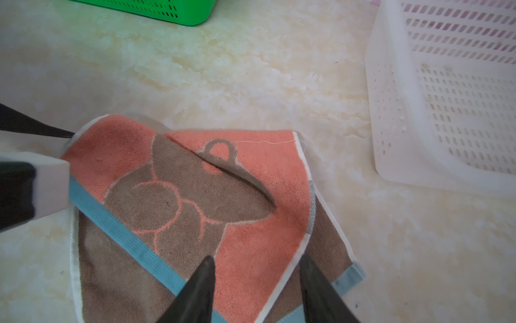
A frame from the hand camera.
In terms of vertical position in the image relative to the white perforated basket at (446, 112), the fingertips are further down.
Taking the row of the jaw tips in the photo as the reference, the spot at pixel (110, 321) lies below it.
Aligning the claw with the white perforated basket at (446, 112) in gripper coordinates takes 26.5cm to the right and 3.2cm up.
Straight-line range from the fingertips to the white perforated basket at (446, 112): 32.5cm.
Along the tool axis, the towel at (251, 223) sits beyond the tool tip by 7.1cm.
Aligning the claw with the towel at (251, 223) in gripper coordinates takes 0.3cm to the left and 4.3cm down.
